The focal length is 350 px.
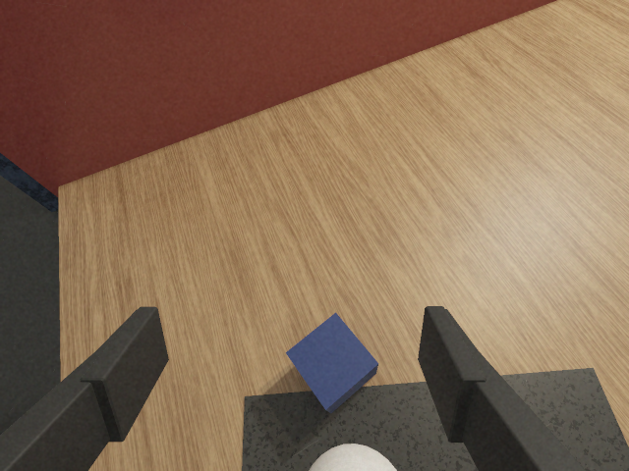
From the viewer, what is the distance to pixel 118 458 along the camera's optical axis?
0.875 ft

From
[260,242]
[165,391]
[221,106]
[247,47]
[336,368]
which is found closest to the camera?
[336,368]

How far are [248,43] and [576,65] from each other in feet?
1.298

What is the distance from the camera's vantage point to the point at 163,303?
0.328 metres

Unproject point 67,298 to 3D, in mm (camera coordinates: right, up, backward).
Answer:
(-245, -63, -343)

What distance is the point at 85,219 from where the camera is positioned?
0.391 metres

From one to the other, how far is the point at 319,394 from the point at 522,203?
26.4 centimetres

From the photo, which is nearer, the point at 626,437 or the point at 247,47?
the point at 626,437

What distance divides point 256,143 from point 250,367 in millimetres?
258

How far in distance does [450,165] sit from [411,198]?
6.1 centimetres

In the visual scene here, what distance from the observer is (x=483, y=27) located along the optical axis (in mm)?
480

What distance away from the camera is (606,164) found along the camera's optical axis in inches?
13.67

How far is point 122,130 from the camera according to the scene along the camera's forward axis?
39.7 cm

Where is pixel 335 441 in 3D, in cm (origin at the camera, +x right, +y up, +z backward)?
(1.6, -15.2, -25.5)

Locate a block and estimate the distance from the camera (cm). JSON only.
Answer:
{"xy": [333, 362], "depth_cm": 23.8}

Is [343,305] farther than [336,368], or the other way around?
[343,305]

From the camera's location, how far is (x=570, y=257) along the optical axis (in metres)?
0.304

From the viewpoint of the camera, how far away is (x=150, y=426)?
0.904 feet
